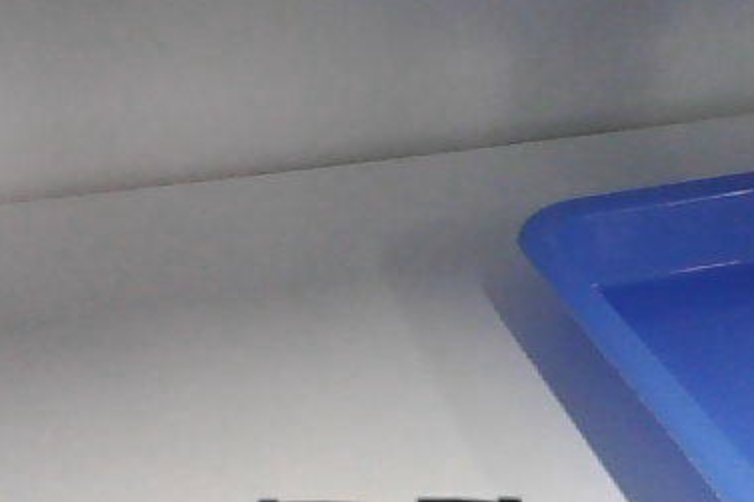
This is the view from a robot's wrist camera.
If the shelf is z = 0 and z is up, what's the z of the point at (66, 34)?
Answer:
Its height is 3.0 in.
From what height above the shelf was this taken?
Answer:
It's 8.0 in up.
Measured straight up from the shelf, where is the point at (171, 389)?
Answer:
It's 0.0 in up.
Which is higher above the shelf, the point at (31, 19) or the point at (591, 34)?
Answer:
It's the point at (31, 19).
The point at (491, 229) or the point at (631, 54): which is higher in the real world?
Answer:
It's the point at (631, 54).
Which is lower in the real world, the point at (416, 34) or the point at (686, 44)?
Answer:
It's the point at (686, 44).
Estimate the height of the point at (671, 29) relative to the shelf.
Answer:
It's 1.9 in up.
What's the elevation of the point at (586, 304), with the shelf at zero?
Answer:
It's 1.3 in up.
